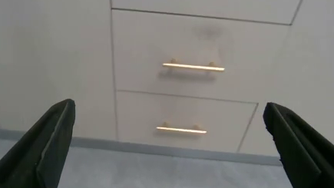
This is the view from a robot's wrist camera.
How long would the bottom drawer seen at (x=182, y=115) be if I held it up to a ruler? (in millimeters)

373 mm

